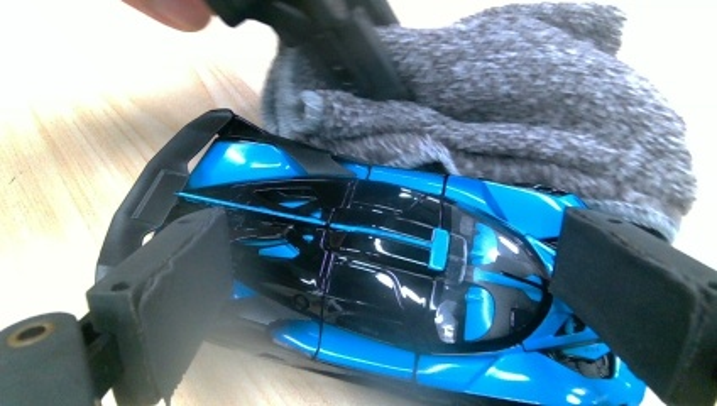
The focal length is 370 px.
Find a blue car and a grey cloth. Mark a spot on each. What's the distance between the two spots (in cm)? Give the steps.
Blue car: pixel (394, 257), depth ≈ 9.4 cm
Grey cloth: pixel (531, 110), depth ≈ 11.7 cm
Offset across the image ≈ 6.3 cm
Depth offset = 11.7 − 9.4 = 2.3 cm
Straight-line distance = √(offset across the image² + depth offset²) = √(6.3² + 2.3²) = 6.7 cm
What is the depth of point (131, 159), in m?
0.157
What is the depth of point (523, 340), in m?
0.090
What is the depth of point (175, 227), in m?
0.075
